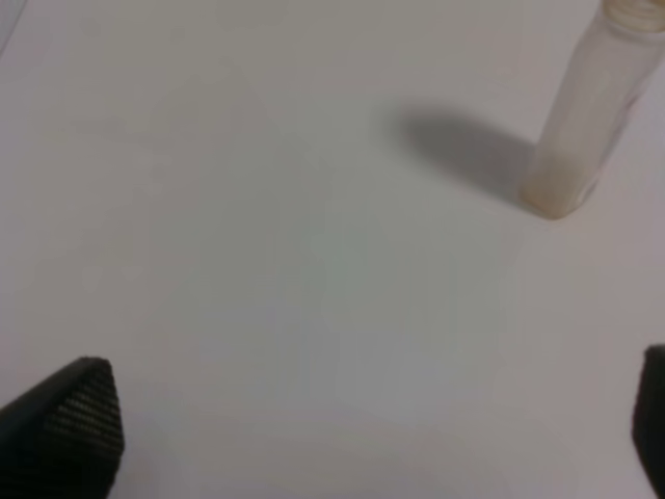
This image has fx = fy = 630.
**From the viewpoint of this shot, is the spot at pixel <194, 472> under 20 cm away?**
no

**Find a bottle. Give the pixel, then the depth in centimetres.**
<587, 115>, 34.0 cm

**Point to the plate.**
no plate visible

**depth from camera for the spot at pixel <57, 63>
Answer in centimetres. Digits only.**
48.9

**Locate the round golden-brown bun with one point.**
no round golden-brown bun in this image

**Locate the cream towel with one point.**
cream towel not found

